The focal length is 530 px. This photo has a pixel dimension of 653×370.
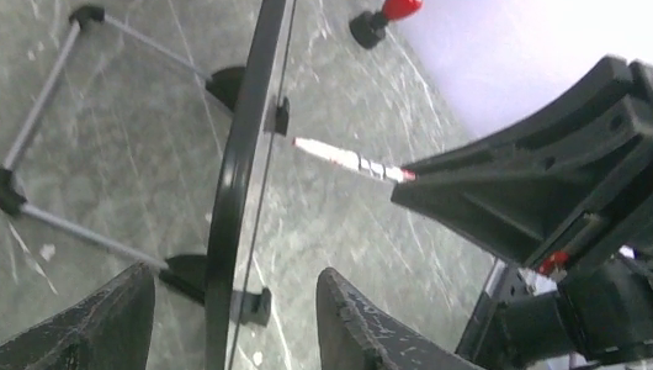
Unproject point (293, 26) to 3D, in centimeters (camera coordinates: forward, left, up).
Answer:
(53.2, 3.4, 15.5)

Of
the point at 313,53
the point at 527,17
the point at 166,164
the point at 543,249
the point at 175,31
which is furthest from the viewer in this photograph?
the point at 527,17

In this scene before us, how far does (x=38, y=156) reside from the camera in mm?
271

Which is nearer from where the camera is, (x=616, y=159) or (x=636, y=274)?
(x=616, y=159)

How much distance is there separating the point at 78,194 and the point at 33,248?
42 mm

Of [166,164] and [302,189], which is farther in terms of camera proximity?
[302,189]

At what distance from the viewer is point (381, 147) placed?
1.826 ft

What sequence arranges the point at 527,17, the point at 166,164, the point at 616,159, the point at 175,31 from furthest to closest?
the point at 527,17 → the point at 175,31 → the point at 166,164 → the point at 616,159

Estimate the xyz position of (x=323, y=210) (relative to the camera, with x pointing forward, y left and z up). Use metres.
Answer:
(0.437, 0.004, -0.021)

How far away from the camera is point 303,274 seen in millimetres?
388

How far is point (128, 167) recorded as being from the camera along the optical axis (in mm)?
312

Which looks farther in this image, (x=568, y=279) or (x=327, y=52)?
(x=327, y=52)

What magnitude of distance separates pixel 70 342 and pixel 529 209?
0.246 m

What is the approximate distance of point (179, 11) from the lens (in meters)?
0.412

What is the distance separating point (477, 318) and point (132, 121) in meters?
0.387

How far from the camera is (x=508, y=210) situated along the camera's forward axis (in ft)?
0.940

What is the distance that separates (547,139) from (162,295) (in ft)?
0.727

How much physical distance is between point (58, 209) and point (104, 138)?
2.29 inches

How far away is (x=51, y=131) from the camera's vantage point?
28.3 centimetres

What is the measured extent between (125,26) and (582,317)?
1.456ft

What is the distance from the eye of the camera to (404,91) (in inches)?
25.80

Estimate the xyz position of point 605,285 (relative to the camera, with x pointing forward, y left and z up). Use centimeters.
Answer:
(47.8, -23.3, -8.6)

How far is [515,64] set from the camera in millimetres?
745
